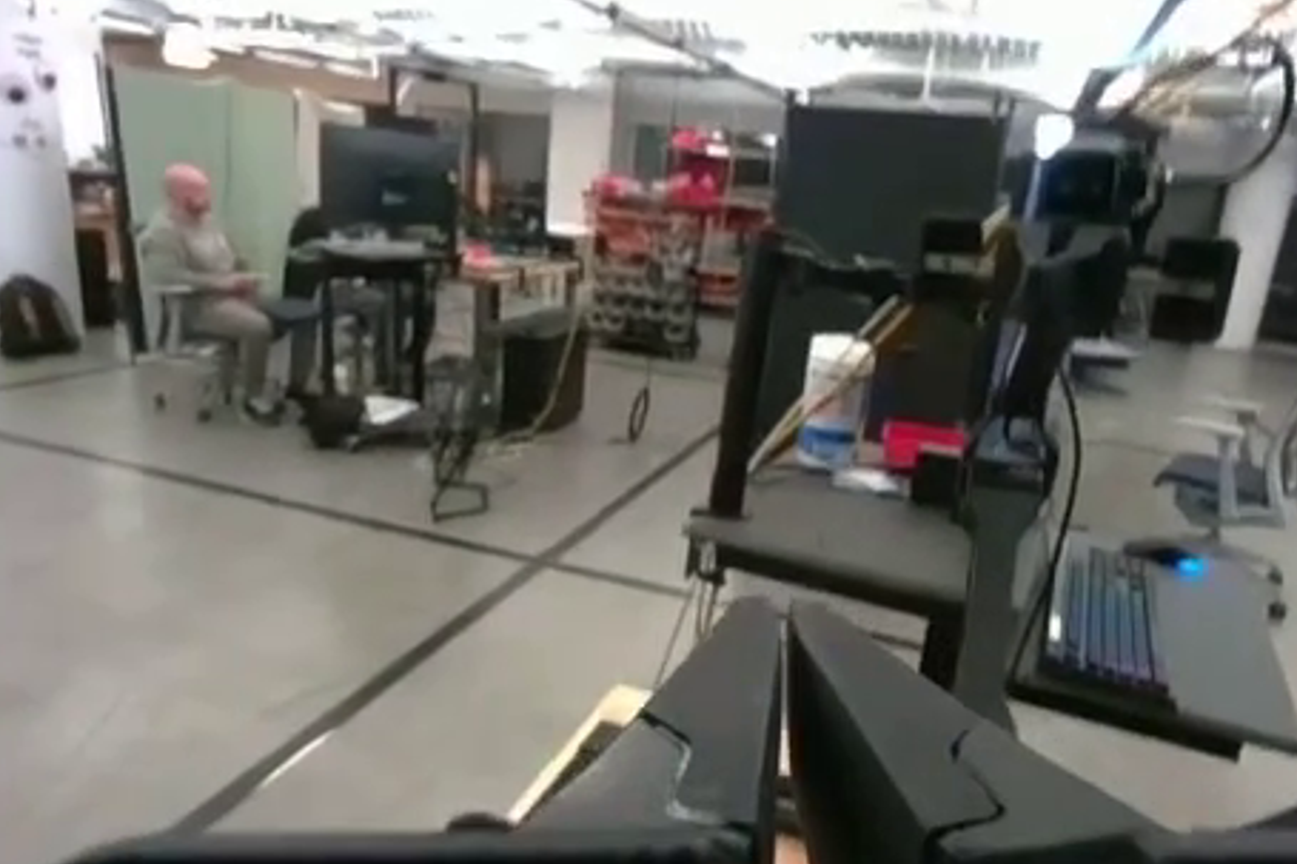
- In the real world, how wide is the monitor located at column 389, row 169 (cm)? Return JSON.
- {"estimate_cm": 56.3}
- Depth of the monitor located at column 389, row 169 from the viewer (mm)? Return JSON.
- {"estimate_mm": 3913}
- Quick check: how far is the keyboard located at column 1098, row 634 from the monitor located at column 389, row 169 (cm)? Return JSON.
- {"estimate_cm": 363.0}
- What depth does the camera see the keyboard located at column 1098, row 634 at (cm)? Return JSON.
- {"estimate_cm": 115.2}
